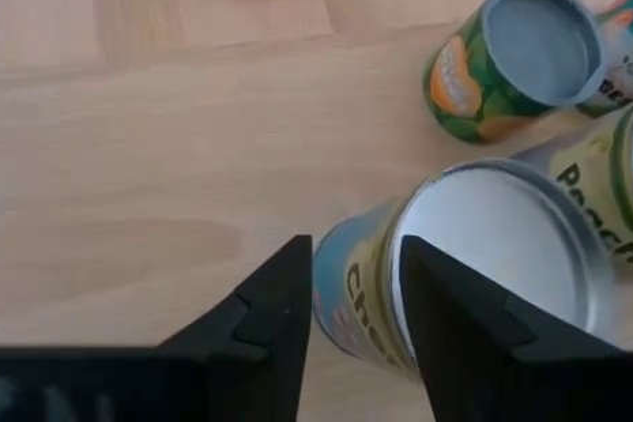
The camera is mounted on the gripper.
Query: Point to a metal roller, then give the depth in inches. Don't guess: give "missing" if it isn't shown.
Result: missing
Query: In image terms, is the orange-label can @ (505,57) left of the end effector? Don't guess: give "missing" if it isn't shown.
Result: Nope
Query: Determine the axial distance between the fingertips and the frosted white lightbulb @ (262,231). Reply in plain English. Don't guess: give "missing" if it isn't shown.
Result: missing
